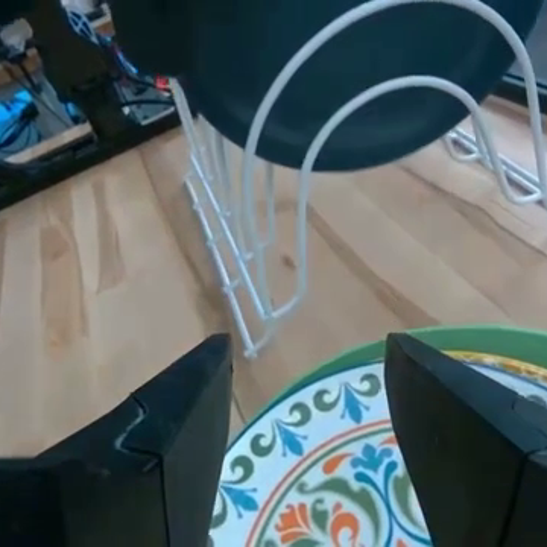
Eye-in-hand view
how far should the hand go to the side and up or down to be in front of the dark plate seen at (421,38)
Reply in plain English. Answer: Roughly 0.07 m to the right and 0.08 m up.
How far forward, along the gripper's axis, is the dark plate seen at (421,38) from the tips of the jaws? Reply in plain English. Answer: About 0.20 m, forward only.
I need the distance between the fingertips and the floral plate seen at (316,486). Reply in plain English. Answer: Around 0.15 m to the floral plate seen at (316,486).
